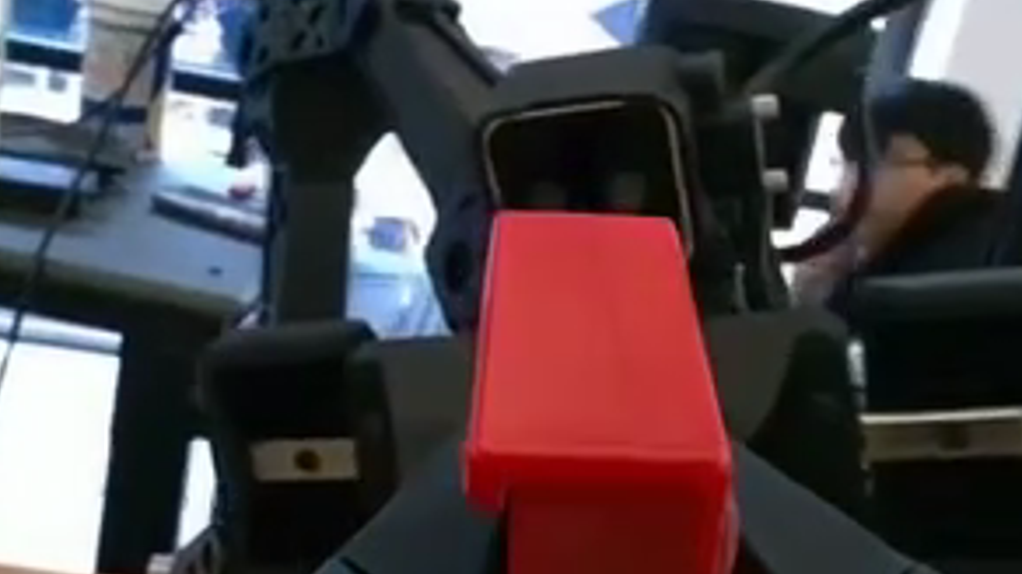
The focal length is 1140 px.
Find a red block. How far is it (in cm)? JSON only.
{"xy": [593, 439], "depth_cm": 7.8}
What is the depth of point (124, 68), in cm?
133.4
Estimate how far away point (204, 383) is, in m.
0.26
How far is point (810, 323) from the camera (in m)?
0.22
